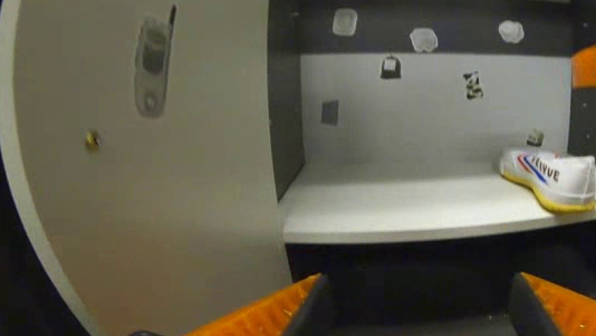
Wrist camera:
**Tell me the distance between the camera and the spot at pixel <522, 198>.
[A] 196 mm
[B] 370 mm**
B

**What's the depth to the spot at pixel <268, 176>?
[A] 608 mm
[B] 105 mm
[C] 188 mm
[D] 338 mm**
D

**For my depth test, please say which of the spot at pixel <240, 45> and the spot at pixel <362, 132> is the farther object.
[A] the spot at pixel <240, 45>
[B] the spot at pixel <362, 132>**
B

**Which one is more distant from the lens: the spot at pixel <384, 65> or the spot at pixel <411, 222>?
[A] the spot at pixel <384, 65>
[B] the spot at pixel <411, 222>**
A

**quick q: the spot at pixel <480, 222> under 770 mm from the cam?
[A] No
[B] Yes**
B

**How far is it from the spot at pixel <522, 198> over to the spot at pixel <268, 176>?
[A] 1058 mm
[B] 160 mm
[C] 300 mm
[D] 564 mm**
C

**In three-dimensional space, how far apart are the spot at pixel <240, 45> and the spot at pixel <384, 65>?
[A] 368 mm
[B] 593 mm**
A

